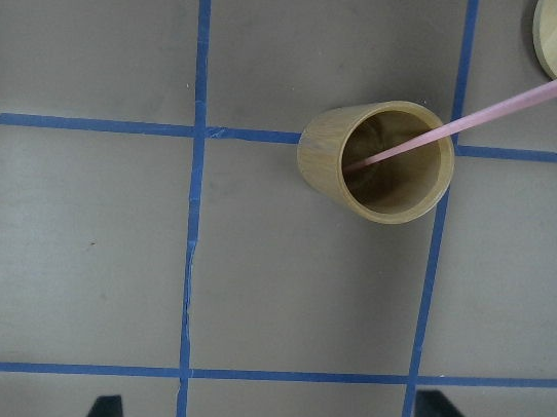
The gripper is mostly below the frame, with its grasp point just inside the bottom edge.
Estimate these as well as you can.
- Tell me whether the jaws would still fall short of the chopstick @ x=474, y=117 once pushed 2 inches along their axis. Return a boolean.
- True
- Estimate the left/right move needed to align the gripper with the chopstick @ x=474, y=117.
- Right 5.3 inches
- In the camera's picture, would you move the gripper up or down to point at the chopstick @ x=474, y=117?
- Up
